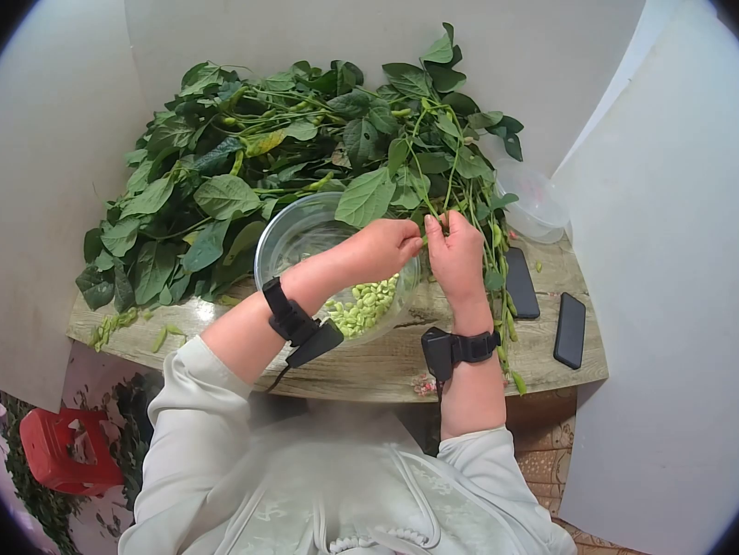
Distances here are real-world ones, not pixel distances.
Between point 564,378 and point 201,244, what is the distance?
2.293 ft

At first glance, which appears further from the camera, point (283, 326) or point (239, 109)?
point (239, 109)

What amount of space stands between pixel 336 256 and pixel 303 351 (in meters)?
0.12

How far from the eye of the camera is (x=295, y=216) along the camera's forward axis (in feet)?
1.46

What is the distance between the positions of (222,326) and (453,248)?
27.3cm

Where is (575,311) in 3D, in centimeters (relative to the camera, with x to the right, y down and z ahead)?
(46.4, 7.7, 51.4)

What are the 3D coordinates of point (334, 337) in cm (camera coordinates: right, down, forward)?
(-3.9, 6.8, 31.4)

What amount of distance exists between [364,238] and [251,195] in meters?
0.26

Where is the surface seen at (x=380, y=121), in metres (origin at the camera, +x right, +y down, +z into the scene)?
(0.018, -0.261, 0.425)

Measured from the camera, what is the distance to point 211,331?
0.26 metres

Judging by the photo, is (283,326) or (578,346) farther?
(578,346)

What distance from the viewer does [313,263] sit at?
284 mm

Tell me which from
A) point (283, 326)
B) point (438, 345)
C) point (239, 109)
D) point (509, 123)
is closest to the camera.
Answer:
point (283, 326)

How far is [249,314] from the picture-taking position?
0.869ft

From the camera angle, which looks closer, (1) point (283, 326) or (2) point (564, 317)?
(1) point (283, 326)

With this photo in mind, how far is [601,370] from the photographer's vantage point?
0.46 m

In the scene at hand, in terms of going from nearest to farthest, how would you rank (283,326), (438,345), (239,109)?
(283,326) → (438,345) → (239,109)

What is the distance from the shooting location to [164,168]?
1.509 feet

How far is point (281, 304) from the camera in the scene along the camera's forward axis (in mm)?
275

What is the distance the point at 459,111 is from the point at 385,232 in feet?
1.53

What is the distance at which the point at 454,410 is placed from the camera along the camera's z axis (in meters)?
0.35

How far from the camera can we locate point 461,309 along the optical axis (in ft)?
1.08

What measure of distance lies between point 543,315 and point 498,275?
16.5 centimetres
